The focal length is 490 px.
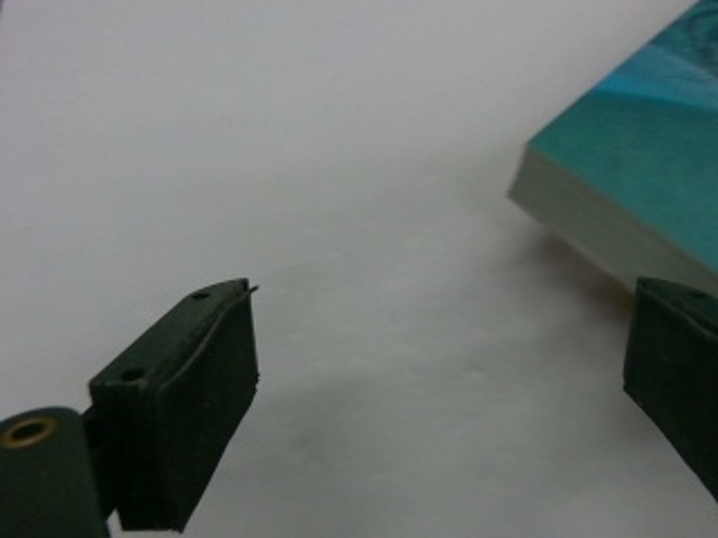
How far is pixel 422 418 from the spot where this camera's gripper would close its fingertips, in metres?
0.032

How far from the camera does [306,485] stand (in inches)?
4.61

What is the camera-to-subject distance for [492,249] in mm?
144

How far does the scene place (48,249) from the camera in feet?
0.501

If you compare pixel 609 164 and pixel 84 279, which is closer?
pixel 609 164

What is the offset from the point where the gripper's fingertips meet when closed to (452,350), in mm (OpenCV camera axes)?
(5, 15, 18)

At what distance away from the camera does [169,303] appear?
0.466 ft

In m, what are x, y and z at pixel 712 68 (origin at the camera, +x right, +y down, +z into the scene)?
(0.091, -0.052, 0.116)

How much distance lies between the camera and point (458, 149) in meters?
0.163

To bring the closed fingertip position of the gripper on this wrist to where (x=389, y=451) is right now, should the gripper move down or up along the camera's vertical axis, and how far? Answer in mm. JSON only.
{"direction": "down", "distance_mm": 37}

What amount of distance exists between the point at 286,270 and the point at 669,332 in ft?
0.330

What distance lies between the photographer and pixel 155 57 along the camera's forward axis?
191mm

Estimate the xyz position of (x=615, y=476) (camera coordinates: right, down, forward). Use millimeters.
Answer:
(62, 51, 113)

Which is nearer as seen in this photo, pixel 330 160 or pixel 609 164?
pixel 609 164

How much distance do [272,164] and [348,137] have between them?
1.08 inches

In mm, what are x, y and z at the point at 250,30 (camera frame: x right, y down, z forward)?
(-43, -95, 197)

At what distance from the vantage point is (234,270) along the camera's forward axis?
5.75 inches

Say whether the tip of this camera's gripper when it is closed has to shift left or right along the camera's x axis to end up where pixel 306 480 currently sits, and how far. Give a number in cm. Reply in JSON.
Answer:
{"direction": "left", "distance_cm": 3.3}

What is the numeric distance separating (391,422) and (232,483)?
40 millimetres

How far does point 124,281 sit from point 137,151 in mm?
49

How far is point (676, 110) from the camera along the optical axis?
0.110 m

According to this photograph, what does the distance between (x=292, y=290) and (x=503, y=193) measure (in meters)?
0.073

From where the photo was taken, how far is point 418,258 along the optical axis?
0.144 metres

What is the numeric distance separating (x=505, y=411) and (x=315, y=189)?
88 millimetres

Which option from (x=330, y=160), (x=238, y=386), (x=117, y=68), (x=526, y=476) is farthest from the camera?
(x=117, y=68)

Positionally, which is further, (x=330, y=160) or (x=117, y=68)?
(x=117, y=68)

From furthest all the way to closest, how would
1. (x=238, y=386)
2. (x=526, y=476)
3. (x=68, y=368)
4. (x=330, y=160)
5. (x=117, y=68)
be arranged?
(x=117, y=68) > (x=330, y=160) > (x=68, y=368) > (x=526, y=476) > (x=238, y=386)
